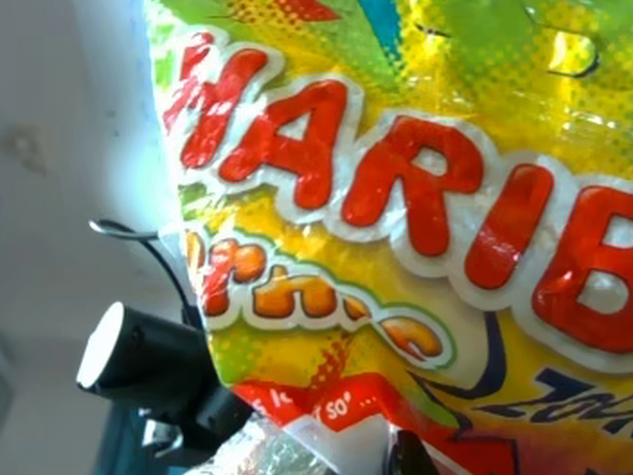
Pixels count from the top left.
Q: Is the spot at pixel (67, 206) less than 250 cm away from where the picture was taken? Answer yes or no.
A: no
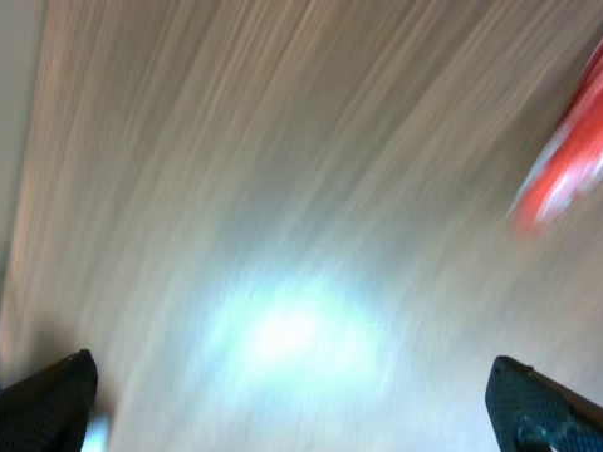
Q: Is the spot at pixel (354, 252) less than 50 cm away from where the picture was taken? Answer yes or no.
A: yes
